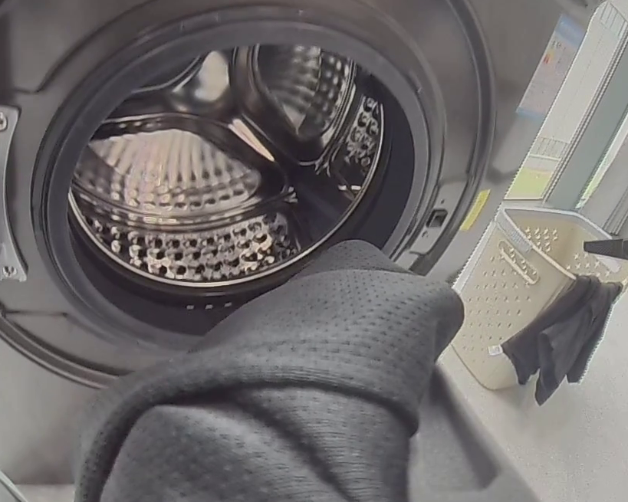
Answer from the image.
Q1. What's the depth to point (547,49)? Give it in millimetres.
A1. Approx. 305 millimeters

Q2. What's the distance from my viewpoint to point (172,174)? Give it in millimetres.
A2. Approx. 561 millimeters

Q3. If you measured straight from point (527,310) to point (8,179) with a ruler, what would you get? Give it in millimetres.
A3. Approx. 804 millimeters

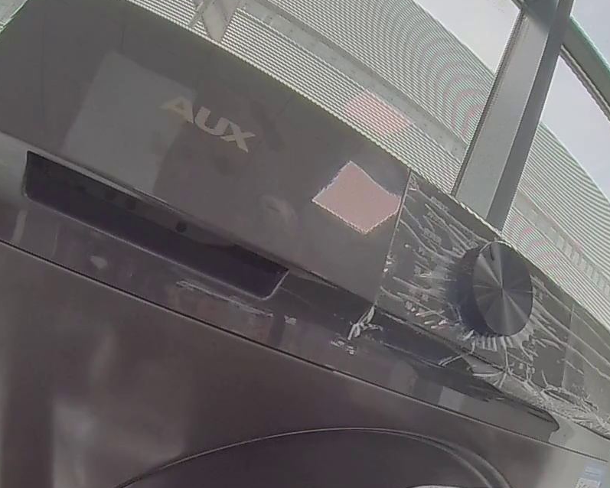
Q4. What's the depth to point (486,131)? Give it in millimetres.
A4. Approx. 1057 millimeters

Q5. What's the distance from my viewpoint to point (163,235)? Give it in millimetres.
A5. Approx. 172 millimeters

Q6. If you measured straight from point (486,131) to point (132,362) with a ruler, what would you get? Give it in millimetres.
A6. Approx. 1127 millimeters

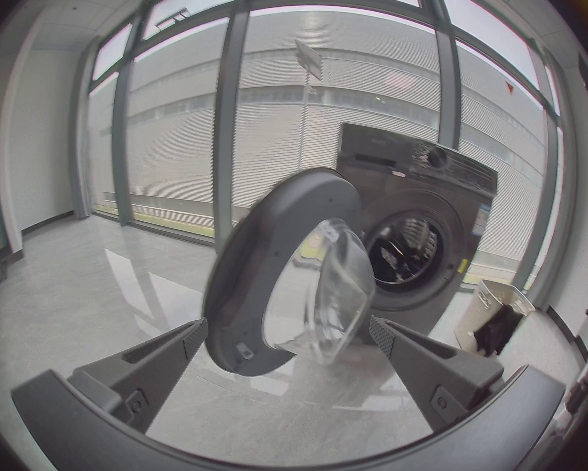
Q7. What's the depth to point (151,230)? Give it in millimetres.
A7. Approx. 1478 millimeters

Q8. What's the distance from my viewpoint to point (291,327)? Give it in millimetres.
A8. Approx. 241 millimeters

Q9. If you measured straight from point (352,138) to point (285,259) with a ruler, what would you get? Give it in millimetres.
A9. Approx. 393 millimeters

